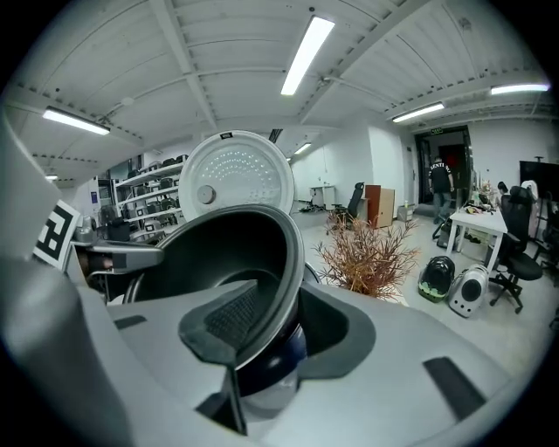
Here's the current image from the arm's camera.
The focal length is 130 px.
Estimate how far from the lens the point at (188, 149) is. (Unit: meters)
4.077 m
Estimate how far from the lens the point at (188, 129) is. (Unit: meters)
2.261 m
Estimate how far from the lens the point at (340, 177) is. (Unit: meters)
3.534 m
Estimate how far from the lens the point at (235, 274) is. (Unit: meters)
0.169 m
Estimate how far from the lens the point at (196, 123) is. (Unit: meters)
2.278 m
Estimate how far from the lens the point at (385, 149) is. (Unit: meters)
2.455 m
